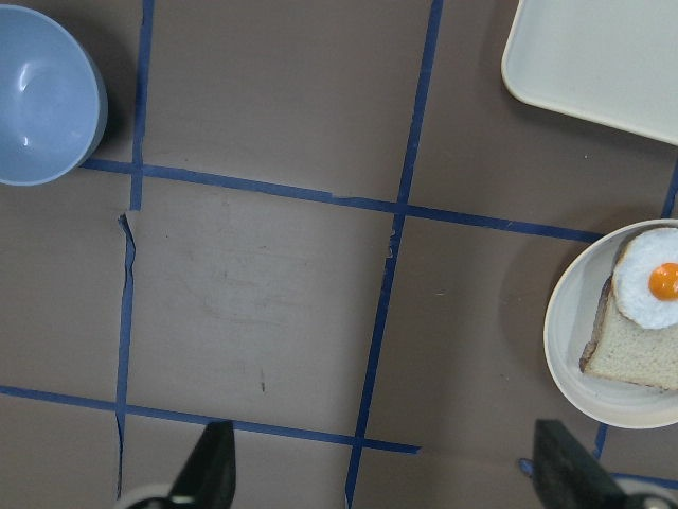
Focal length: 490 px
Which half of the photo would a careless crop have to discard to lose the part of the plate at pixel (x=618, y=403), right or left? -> Right
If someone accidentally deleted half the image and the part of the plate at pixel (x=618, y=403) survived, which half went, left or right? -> Left
